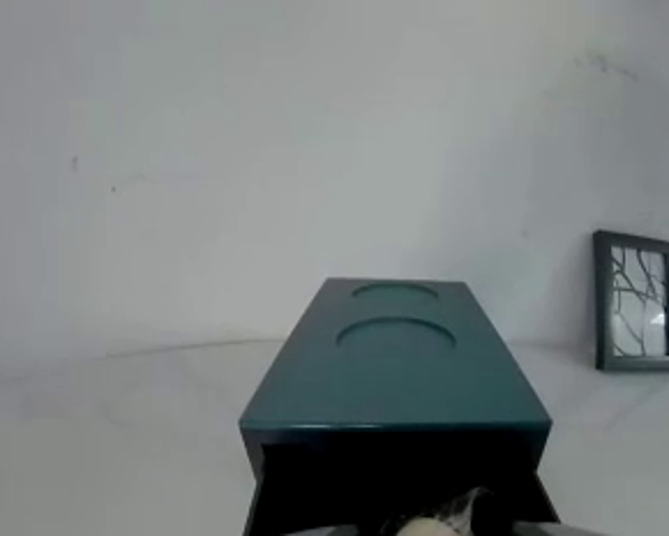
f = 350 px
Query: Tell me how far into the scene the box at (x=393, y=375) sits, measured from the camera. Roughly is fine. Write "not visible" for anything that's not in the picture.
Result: The depth of the box at (x=393, y=375) is 7 inches.
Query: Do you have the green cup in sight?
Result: No
